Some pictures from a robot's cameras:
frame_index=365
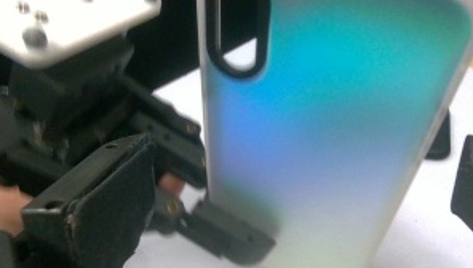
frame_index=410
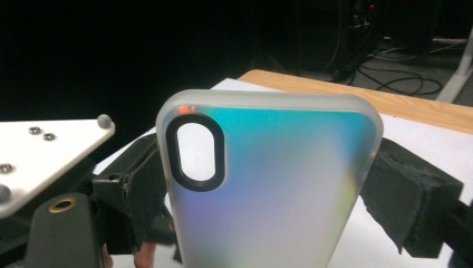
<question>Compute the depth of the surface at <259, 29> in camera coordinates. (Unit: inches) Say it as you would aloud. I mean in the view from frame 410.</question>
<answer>Fifty-seven inches.</answer>
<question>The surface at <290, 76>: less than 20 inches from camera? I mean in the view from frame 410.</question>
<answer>No.</answer>
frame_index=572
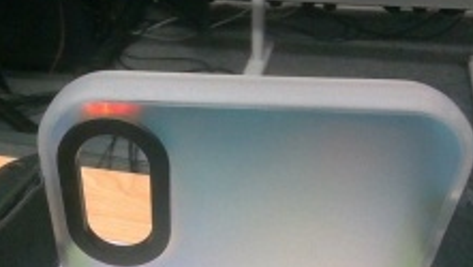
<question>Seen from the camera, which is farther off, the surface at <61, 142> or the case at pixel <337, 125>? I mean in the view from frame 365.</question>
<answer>The surface at <61, 142>.</answer>
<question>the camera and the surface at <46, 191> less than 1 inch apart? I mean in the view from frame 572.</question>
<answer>No.</answer>
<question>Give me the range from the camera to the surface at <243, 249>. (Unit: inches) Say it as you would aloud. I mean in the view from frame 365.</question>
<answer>Six inches.</answer>
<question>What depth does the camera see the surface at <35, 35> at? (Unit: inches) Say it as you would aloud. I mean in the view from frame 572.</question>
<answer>Fifty-eight inches.</answer>
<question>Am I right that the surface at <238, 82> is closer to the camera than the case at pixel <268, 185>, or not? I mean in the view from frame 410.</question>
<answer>No.</answer>
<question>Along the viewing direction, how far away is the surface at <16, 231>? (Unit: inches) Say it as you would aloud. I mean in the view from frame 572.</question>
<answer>Three inches.</answer>
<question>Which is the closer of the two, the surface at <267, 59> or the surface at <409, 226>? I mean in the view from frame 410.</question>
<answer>The surface at <409, 226>.</answer>
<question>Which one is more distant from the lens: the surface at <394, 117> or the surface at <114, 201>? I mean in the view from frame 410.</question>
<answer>The surface at <394, 117>.</answer>
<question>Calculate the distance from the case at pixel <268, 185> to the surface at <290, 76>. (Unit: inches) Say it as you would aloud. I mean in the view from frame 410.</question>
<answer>Twenty-two inches.</answer>
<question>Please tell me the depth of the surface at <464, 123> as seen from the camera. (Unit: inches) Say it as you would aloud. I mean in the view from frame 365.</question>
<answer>Thirteen inches.</answer>
